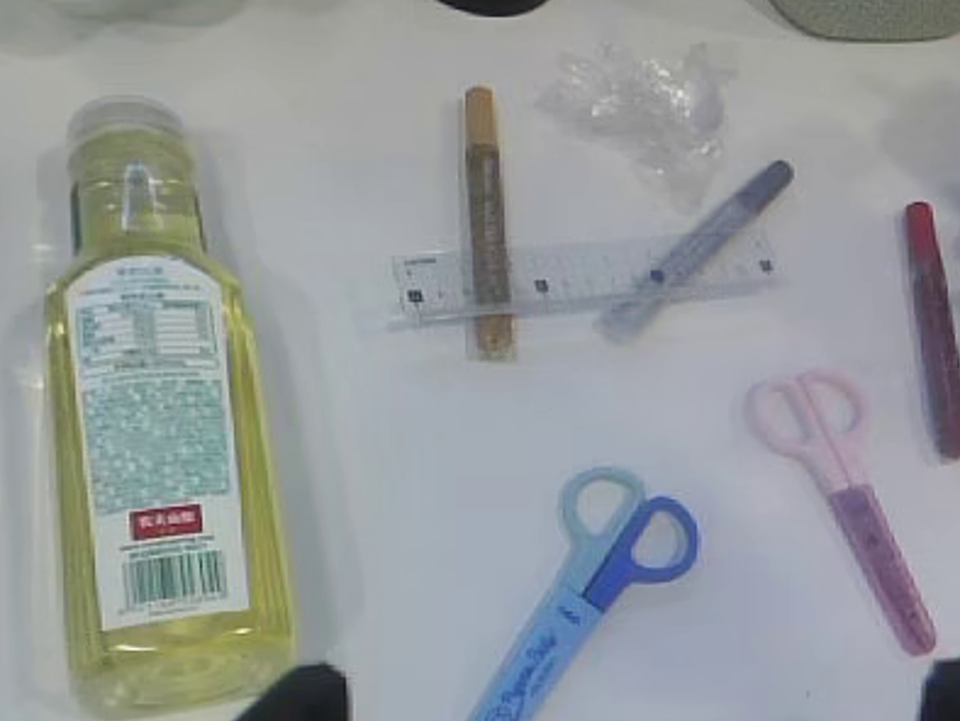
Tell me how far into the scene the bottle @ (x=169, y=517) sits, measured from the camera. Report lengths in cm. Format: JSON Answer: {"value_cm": 33.3}
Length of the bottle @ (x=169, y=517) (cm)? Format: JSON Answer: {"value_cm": 20.1}
